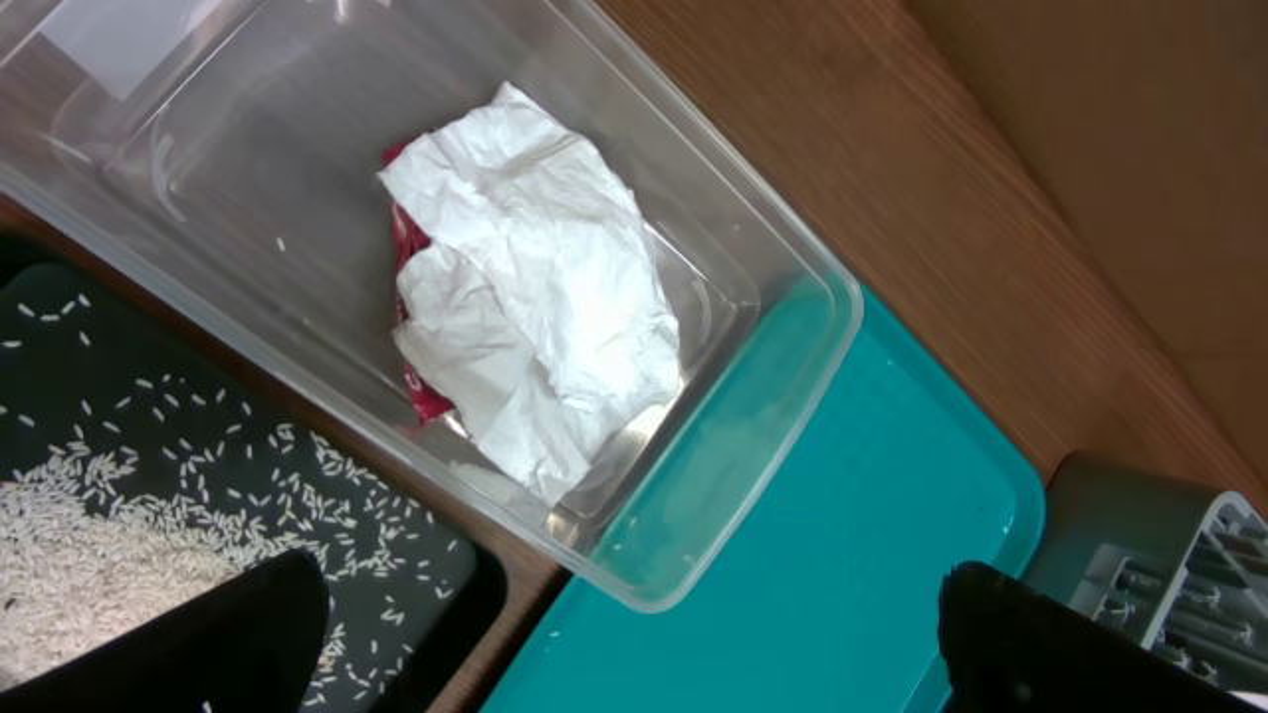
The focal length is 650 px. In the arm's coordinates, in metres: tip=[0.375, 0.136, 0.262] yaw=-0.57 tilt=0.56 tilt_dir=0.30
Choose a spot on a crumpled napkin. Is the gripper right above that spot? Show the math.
Crumpled napkin: at (535, 288)
Where the gripper would land: (456, 413)
Error right in the picture ≈ 0.035 m
Error up in the picture ≈ 0.058 m
Picture right, in the arm's axes = (cos(yaw), sin(yaw)) = (cos(-0.57), sin(-0.57)) = (0.842, -0.540)
Picture up, in the arm's axes = (-sin(yaw), cos(yaw)) = (0.540, 0.842)
Move = error right × picture right + error up × picture up = 0.035 × (0.842, -0.540) + 0.058 × (0.540, 0.842) = (0.061, 0.030) m
Goal = tip + move = (0.375, 0.136) + (0.061, 0.030) = (0.436, 0.166) m
Length of the move = √(0.061² + 0.030²) = 0.068 m
Lined up (within 0.02 m)? 0.068 ≥ 0.02, so no
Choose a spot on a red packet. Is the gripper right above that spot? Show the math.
Red packet: at (411, 377)
Where the gripper would land: (456, 413)
Error right in the picture ≈ -0.020 m
Error up in the picture ≈ 0.017 m
Picture right, in the arm's axes = (cos(yaw), sin(yaw)) = (cos(-0.57), sin(-0.57)) = (0.842, -0.540)
Picture up, in the arm's axes = (-sin(yaw), cos(yaw)) = (0.540, 0.842)
Move = error right × picture right + error up × picture up = -0.020 × (0.842, -0.540) + 0.017 × (0.540, 0.842) = (-0.008, 0.025) m
Goal = tip + move = (0.375, 0.136) + (-0.008, 0.025) = (0.367, 0.161) m
Length of the move = √((-0.008)² + 0.025²) = 0.026 m
Lined up (within 0.02 m)? 0.026 ≥ 0.02, so no
